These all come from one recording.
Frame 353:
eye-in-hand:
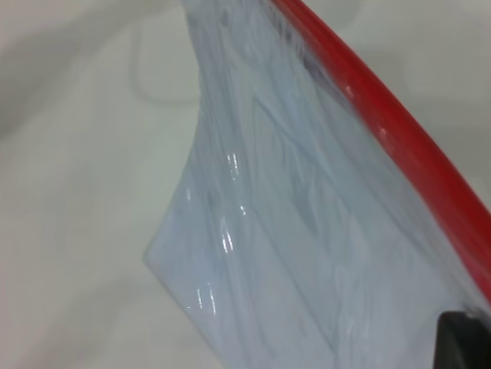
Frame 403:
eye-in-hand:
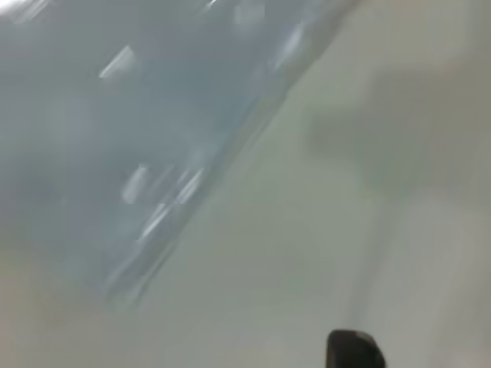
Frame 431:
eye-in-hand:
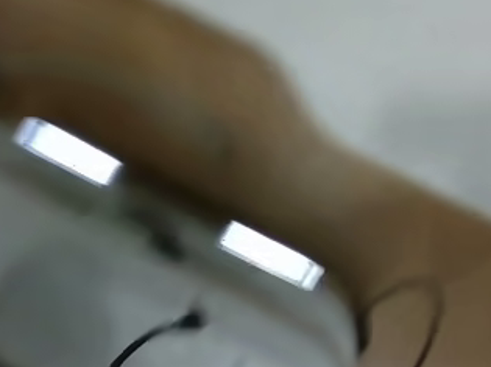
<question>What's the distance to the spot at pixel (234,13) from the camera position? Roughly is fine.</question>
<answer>The distance from the camera to the spot at pixel (234,13) is 466mm.</answer>
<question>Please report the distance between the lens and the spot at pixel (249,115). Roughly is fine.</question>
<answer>From the lens, the spot at pixel (249,115) is about 1315mm away.</answer>
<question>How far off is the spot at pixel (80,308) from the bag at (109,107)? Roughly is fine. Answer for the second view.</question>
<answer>As the crow flies, the bag at (109,107) to the spot at pixel (80,308) is 121mm.</answer>
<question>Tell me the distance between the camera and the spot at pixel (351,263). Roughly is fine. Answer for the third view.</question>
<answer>The depth at the spot at pixel (351,263) is 1340mm.</answer>
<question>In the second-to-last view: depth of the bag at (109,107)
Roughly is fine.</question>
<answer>The distance from the camera to the bag at (109,107) is 342mm.</answer>
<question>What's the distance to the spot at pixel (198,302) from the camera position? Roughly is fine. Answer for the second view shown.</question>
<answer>The distance from the camera to the spot at pixel (198,302) is 374mm.</answer>
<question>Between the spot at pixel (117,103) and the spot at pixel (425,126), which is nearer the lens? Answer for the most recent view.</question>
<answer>Of the spot at pixel (425,126) and the spot at pixel (117,103), the shallower in depth is the spot at pixel (425,126).</answer>
